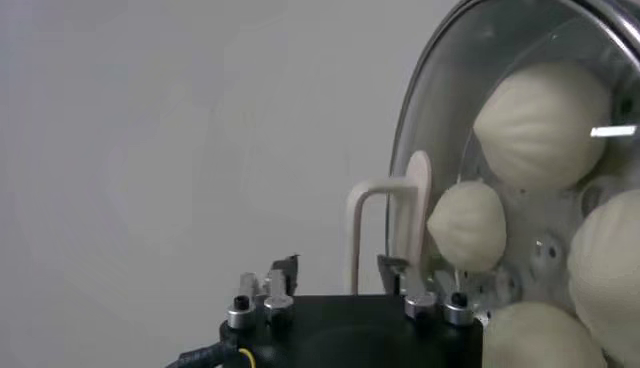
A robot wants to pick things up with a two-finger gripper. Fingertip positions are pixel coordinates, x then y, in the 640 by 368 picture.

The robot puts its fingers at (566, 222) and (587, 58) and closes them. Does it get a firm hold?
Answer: No

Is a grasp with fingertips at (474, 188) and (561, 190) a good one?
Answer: No

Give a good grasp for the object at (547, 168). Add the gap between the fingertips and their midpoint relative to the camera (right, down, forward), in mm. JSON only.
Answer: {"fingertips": [[533, 57], [536, 198]], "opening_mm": 85, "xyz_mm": [130, -37, 197]}

